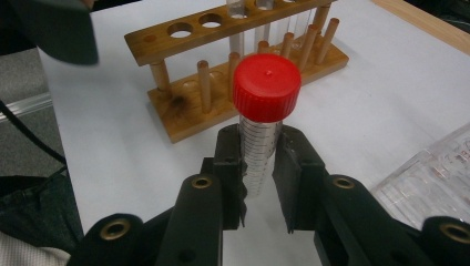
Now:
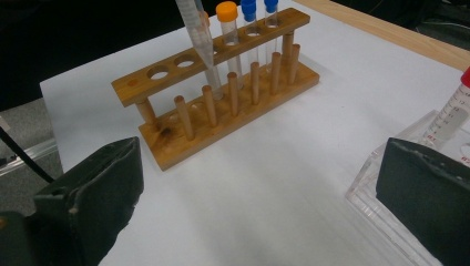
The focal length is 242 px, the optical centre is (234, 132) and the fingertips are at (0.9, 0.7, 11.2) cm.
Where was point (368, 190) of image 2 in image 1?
[402, 186]
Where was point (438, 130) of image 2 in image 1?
out of view
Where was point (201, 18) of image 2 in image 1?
out of view
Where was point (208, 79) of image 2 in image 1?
[232, 46]
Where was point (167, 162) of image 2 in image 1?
[179, 134]
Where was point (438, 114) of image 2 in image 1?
out of view
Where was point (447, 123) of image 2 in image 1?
out of view
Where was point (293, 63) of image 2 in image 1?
[326, 40]
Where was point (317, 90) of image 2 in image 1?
[344, 74]
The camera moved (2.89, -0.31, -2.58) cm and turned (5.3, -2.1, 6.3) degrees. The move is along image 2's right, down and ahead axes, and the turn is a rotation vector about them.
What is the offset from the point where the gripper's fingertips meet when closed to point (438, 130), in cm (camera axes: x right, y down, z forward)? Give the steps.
Same point in image 1: out of view, so can't triangulate
Depth by eye: about 18.1 cm
Right of the camera: about 15.4 cm
Down from the camera: about -0.2 cm
Offset = (right, down, depth) - fingertips = (15.4, -0.2, 18.1) - (0.9, 0.7, 11.2) = (14.5, -0.9, 6.9) cm
Is that point where the fingertips would close? no
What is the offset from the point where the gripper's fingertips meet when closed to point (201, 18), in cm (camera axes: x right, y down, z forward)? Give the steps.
Same point in image 1: out of view, so can't triangulate
Depth by eye: about 17.6 cm
Right of the camera = (x - centre x) * depth / focal length = (201 - 234) * 17.6 / 242 = -2.4 cm
Down from the camera = (y - centre y) * depth / focal length = (18 - 132) * 17.6 / 242 = -8.3 cm
Offset = (right, down, depth) - fingertips = (-2.4, -8.3, 17.6) - (0.9, 0.7, 11.2) = (-3.3, -9.0, 6.4) cm
Is that point where the fingertips would close? no
